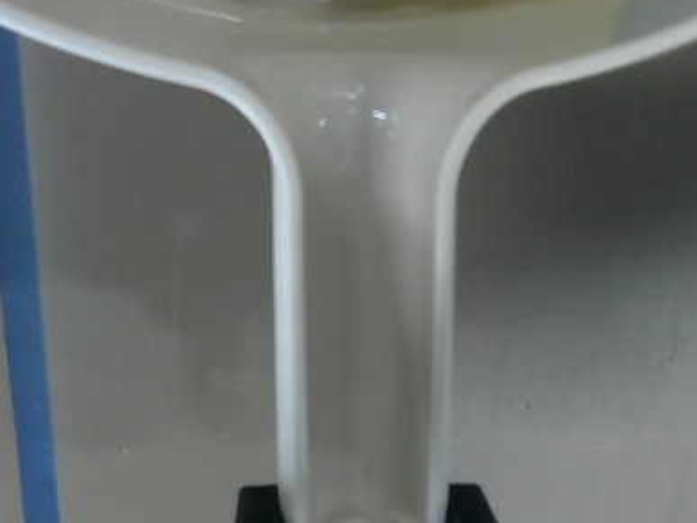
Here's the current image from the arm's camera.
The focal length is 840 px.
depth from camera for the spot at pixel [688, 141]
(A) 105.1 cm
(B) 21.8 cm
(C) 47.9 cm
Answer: B
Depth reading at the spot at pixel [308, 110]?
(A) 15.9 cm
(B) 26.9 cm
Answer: A
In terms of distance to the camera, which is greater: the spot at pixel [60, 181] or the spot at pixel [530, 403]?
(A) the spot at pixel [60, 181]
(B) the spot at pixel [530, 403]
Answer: B
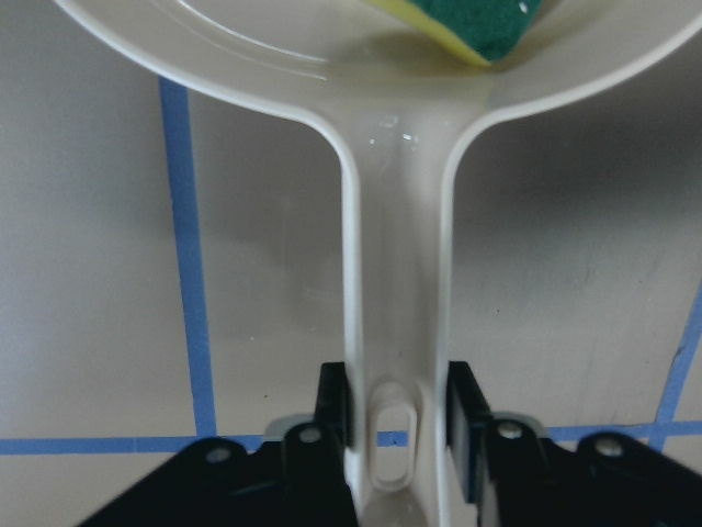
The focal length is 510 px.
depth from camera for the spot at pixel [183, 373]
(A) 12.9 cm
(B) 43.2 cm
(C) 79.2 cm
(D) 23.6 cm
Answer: D
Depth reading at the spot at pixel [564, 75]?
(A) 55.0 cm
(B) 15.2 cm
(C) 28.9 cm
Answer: B
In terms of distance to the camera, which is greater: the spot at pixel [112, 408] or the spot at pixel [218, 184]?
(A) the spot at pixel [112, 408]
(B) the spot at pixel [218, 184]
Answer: A
